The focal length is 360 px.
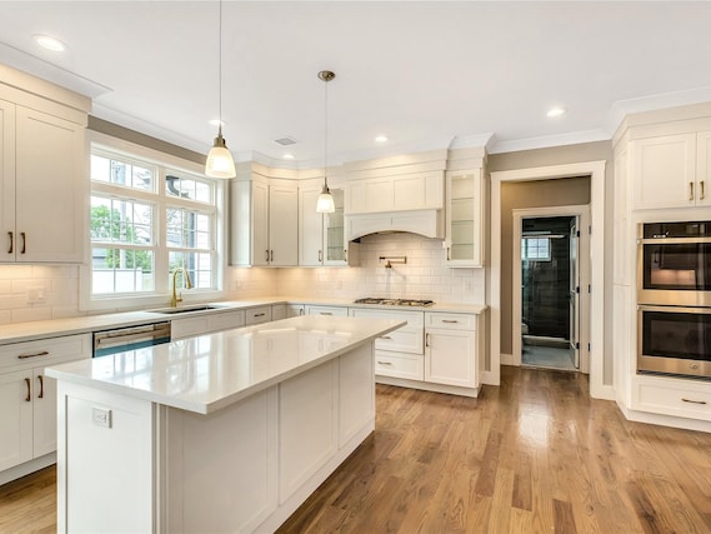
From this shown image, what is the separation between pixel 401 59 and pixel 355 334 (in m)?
1.82

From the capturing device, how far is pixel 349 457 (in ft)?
8.35

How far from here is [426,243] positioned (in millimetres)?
4463

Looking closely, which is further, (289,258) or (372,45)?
(289,258)

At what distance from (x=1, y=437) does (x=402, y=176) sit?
389cm

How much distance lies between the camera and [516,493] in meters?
2.15

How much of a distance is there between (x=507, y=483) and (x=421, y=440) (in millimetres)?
707

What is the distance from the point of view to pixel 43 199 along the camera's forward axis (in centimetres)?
260

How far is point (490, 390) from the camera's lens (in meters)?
3.96

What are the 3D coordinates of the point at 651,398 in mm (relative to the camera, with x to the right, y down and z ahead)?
(2495, 1106, 3059)

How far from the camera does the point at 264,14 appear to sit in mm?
1988

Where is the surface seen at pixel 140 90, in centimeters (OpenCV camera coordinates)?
(-168, -137, 284)

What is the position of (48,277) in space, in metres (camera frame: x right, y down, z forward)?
(-2.41, 0.08, 2.86)

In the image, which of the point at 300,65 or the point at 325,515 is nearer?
the point at 325,515

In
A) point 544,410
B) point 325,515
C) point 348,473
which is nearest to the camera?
point 325,515

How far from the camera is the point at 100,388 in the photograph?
134 cm

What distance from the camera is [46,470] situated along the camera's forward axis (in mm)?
2386

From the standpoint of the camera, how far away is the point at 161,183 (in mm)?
3811

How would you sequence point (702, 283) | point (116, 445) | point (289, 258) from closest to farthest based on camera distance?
point (116, 445) < point (702, 283) < point (289, 258)

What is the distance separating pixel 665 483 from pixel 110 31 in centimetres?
432

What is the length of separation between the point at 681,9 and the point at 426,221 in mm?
2463

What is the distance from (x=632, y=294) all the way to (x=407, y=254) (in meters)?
2.28

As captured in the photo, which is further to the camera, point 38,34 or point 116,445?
point 38,34
